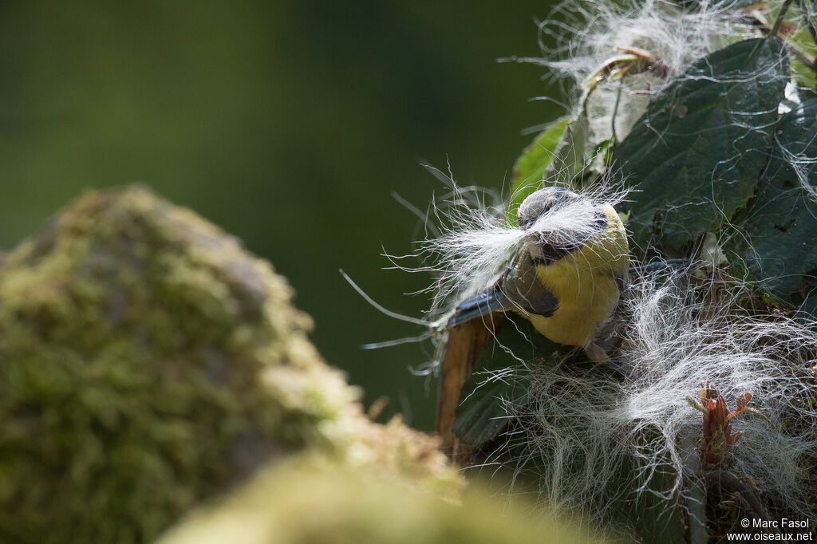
Between the green leaf at [704, 142] and the surface at [153, 216], the one closer to the camera is the green leaf at [704, 142].
The picture puts the blue tit bird at a depth of twenty-nine centimetres.
The z-distance from the camera to the surface at [37, 435] is thirty-three centimetres.
